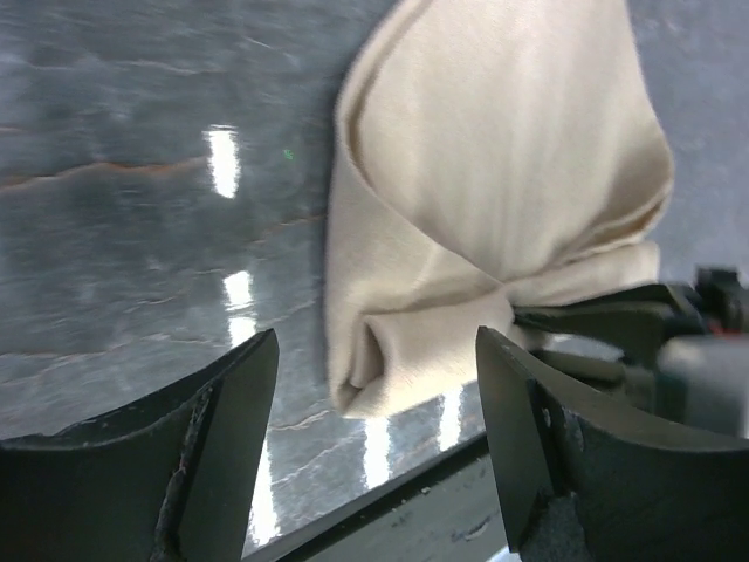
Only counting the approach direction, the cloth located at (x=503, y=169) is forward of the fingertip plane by 11 cm.
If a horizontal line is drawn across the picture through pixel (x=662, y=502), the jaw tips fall above it.
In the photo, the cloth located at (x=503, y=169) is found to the right of the gripper.
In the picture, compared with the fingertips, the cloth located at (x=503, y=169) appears higher.
